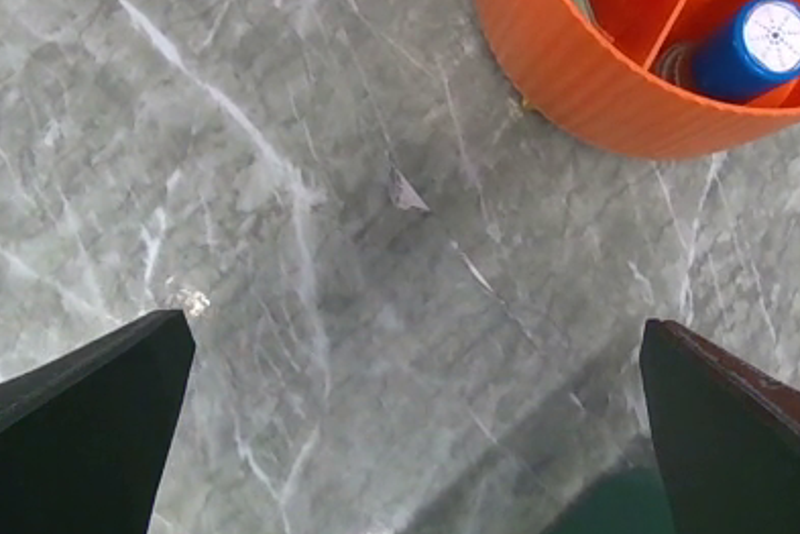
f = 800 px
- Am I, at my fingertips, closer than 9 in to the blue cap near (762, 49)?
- Yep.
